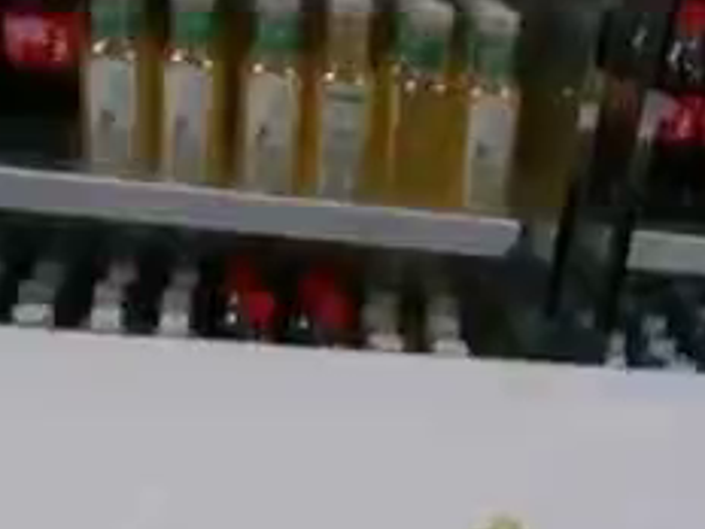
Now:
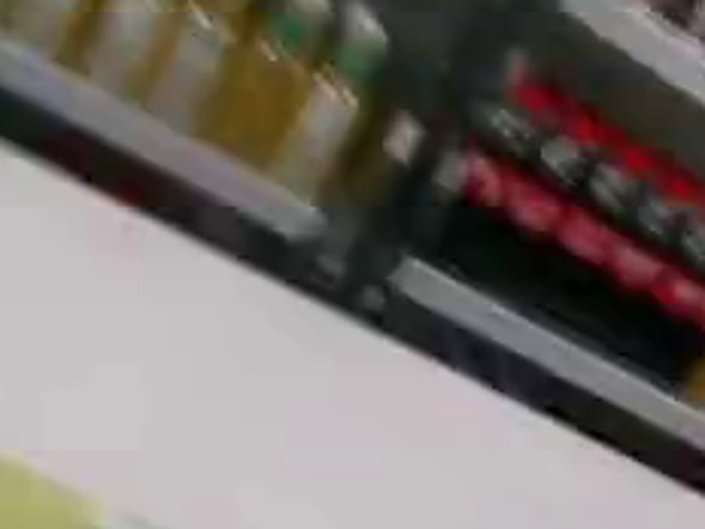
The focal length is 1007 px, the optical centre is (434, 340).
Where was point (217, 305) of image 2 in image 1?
[553, 436]
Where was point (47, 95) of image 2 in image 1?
[218, 217]
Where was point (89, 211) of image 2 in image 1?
[377, 382]
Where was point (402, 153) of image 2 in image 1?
[591, 124]
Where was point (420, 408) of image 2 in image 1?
out of view
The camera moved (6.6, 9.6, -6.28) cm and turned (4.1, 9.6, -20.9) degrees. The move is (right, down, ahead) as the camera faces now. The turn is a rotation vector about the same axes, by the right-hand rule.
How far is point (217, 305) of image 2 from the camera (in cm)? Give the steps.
Same point in image 1: (553, 436)
Lens distortion: small
Corrected for the turn = (553, 436) rotated by (-4.1, -9.6, 20.9) degrees = (332, 514)
Shift in y = 514 - 305 = 209 px
Pixels from centre = 514 - 340 = 174 px
Depth = (focal length · move down - pixels from centre · move ahead) / shift = (1007 · 9.6 - 174 · (-6.28)) / 209 = (9667.2 - (-1092.72)) / 209 = 10759.92 / 209 = 51.5 cm
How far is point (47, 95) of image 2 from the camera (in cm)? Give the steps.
Same point in image 1: (218, 217)
Lens distortion: small
Corrected for the turn = (218, 217) rotated by (-4.1, -9.6, 20.9) degrees = (88, 181)
Shift in y = 181 - 95 = 86 px
Pixels from centre = 181 - 340 = -159 px
Depth = (focal length · move down - pixels from centre · move ahead) / shift = (1007 · 9.6 - (-159) · (-6.28)) / 86 = (9667.2 - 998.52) / 86 = 8668.68 / 86 = 100.8 cm
